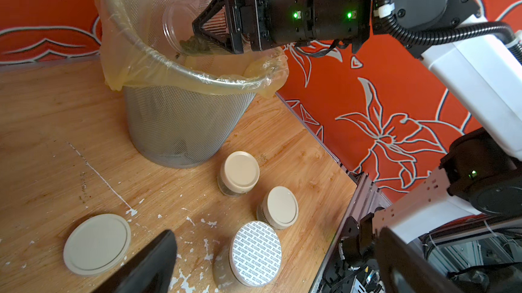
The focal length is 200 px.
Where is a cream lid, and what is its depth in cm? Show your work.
Pixel: (239, 169)
Endpoints: (228, 187), (252, 156)
Size in pixels = √((252 - 228)² + (187 - 156)²) = 39 px
Real size ≈ 8.3 cm
Distance = focal length · real size / size in pixels = 200 · 8.3 / 39 = 42.6 cm
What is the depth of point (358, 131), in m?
0.739
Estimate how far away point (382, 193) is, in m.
0.763
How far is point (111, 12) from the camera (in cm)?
23.4
